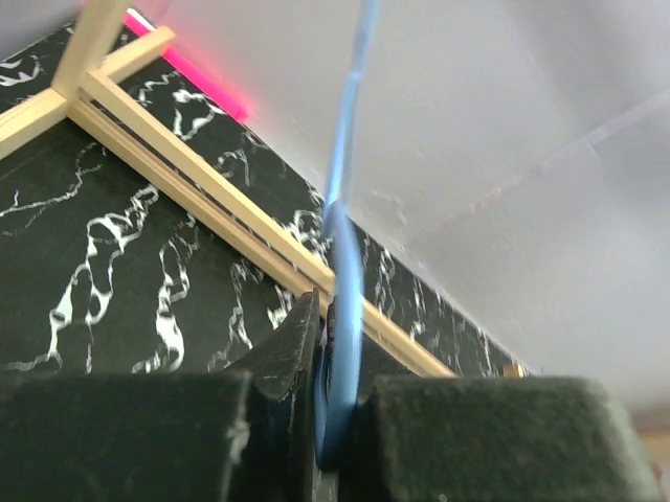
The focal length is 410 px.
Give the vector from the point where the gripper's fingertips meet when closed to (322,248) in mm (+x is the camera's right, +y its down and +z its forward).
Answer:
(-3, -24, 271)

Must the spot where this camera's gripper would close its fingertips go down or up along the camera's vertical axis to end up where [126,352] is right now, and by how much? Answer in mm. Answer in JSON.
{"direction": "down", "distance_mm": 40}

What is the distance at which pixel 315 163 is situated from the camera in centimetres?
45.9

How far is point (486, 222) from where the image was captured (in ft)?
1.593

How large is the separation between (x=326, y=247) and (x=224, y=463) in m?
0.394

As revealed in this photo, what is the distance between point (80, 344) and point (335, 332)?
187 mm

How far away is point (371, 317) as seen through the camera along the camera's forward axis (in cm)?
35.4

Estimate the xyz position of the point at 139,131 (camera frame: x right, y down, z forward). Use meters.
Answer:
(-0.125, -0.082, 0.272)

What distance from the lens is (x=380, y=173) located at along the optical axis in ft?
1.512

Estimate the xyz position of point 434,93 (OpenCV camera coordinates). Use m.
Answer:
(0.104, -0.155, 0.396)

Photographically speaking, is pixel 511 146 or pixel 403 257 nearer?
pixel 511 146

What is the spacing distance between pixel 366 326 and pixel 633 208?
1.092 ft

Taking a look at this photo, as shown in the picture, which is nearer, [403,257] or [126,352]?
[126,352]

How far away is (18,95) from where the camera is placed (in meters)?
0.263

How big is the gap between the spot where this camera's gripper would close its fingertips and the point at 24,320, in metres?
0.170

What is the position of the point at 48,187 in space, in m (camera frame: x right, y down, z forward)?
(-0.172, -0.041, 0.251)

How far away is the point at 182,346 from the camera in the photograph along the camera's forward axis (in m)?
0.267

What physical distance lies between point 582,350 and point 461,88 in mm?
463

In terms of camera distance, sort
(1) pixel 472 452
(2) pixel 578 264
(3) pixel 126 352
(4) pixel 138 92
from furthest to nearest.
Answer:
(2) pixel 578 264 > (4) pixel 138 92 > (3) pixel 126 352 > (1) pixel 472 452

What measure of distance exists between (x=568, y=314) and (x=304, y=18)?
0.506 meters

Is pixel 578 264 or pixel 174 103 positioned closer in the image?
pixel 174 103

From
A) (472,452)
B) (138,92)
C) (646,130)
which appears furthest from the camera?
(646,130)

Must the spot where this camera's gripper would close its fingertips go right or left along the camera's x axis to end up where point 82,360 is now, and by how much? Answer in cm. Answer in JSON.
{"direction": "left", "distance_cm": 13.3}

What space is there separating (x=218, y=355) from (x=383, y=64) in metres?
0.298

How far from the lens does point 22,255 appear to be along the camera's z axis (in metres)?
0.225

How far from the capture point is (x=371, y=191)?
18.81 inches

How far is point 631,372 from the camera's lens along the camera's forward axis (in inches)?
25.13
